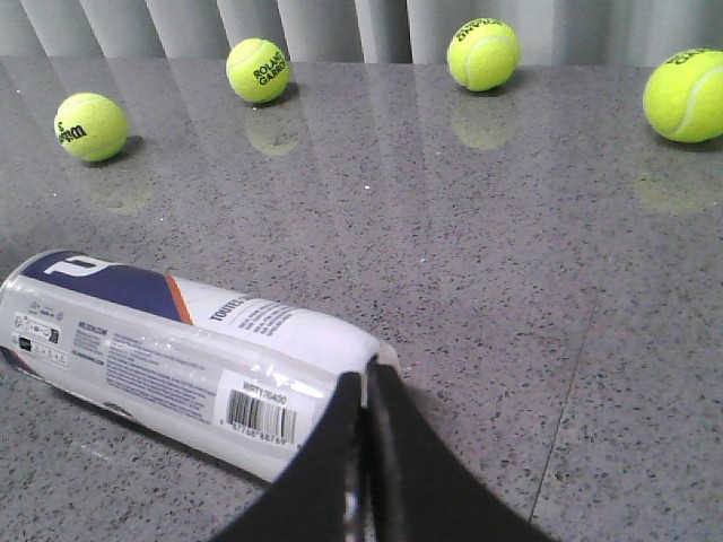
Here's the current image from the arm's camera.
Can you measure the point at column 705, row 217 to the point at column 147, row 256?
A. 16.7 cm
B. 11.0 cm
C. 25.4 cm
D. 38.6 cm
D.
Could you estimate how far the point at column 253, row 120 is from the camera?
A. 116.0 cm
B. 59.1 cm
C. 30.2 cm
B.
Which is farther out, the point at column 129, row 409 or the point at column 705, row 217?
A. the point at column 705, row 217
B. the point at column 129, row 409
A.
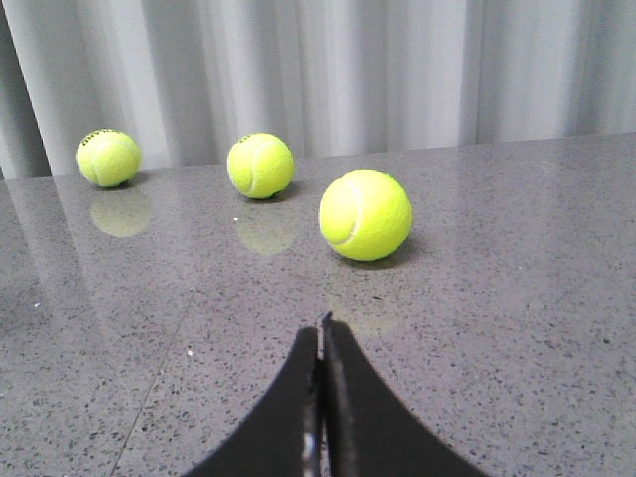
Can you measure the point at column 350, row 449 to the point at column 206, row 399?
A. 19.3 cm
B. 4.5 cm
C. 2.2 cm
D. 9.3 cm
A.
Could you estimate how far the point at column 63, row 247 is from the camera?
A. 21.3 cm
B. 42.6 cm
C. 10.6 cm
B.
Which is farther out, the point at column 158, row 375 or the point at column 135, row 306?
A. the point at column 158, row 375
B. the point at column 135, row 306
B.
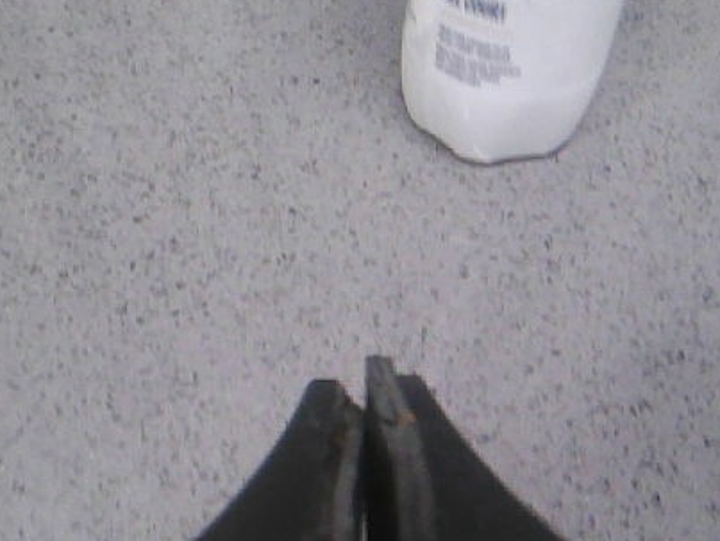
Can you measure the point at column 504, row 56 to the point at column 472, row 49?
1.1 cm
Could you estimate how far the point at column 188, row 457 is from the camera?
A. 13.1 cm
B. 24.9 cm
B.
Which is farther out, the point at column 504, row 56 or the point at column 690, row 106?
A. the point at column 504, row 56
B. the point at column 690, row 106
B.
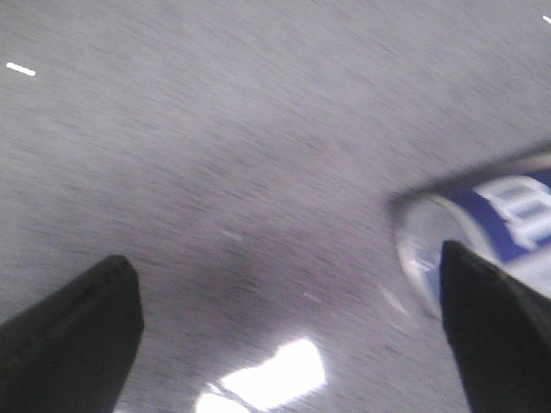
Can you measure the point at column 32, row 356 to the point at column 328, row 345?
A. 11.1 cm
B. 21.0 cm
B.
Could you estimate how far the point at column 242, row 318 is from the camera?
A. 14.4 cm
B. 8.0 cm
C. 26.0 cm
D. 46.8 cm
C.
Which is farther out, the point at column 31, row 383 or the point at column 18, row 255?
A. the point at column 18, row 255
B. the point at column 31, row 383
A.
